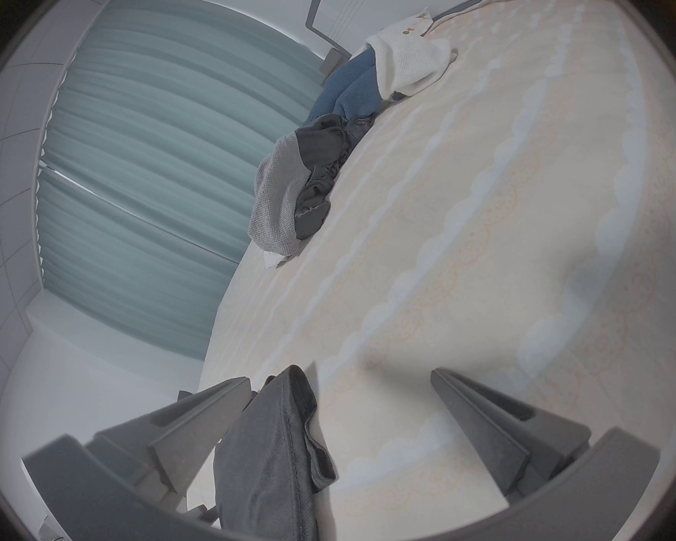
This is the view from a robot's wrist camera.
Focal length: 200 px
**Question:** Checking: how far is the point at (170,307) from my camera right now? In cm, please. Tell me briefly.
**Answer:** Maybe 162.6cm.

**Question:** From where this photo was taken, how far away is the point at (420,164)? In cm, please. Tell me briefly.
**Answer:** About 15.8cm.

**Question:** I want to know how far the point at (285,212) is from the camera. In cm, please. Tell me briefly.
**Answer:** It's about 27.5cm away.

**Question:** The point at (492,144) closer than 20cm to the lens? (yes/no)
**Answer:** yes

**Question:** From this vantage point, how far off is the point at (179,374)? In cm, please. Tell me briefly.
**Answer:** It's 179.8cm away.

